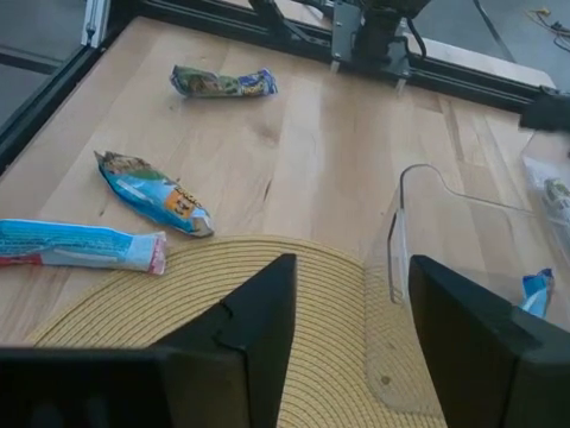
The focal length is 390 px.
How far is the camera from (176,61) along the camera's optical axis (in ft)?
1.696

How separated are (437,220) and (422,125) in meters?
0.177

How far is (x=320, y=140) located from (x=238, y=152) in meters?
0.105

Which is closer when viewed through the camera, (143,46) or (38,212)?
(38,212)

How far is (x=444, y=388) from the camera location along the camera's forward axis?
0.083 m

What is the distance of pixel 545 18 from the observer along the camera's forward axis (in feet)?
12.354

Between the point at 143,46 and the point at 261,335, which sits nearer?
the point at 261,335

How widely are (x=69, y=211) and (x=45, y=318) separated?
99mm

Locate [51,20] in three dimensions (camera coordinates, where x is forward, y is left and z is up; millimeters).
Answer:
(1908, 1109, 923)

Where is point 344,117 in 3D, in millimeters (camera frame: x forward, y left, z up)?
(510, -82, 130)

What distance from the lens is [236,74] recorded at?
1.717ft

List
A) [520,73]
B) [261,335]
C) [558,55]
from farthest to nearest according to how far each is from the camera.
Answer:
1. [558,55]
2. [520,73]
3. [261,335]

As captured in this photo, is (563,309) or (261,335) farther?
(563,309)

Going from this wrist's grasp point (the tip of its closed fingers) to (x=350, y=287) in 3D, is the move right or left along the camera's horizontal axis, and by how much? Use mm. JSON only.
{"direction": "right", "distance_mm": 41}

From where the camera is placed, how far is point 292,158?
438mm

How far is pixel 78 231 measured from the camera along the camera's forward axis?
304mm

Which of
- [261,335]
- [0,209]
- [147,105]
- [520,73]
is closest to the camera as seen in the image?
[261,335]

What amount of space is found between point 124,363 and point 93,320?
0.943ft

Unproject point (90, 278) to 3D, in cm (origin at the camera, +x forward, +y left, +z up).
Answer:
(30.7, 14.9, -5.0)

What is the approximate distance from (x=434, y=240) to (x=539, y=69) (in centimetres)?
343.2

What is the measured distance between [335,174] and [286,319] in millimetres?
360

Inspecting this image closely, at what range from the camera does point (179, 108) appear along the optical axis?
0.457 meters

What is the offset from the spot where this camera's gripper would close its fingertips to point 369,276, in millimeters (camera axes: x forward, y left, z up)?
(247, -61, -40)

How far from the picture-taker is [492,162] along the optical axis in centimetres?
50.9

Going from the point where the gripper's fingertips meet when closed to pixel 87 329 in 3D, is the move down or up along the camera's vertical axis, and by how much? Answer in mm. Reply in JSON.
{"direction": "down", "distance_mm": 64}

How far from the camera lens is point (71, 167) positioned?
37.5cm

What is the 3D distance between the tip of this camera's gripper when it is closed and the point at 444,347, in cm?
3.3
